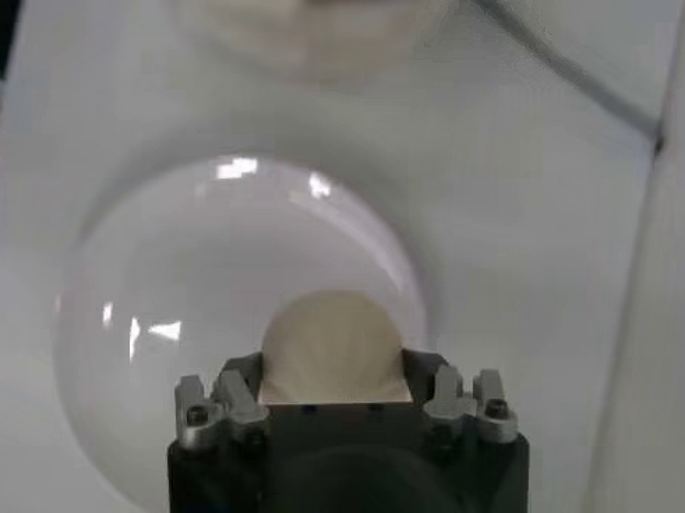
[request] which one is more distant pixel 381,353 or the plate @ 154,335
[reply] The plate @ 154,335
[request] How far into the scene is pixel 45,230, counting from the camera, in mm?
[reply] 389 millimetres
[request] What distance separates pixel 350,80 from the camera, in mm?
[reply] 420 millimetres
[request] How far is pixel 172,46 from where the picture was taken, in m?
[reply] 0.404 metres
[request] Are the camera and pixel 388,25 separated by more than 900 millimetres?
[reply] No
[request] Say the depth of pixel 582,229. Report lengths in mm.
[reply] 439 millimetres
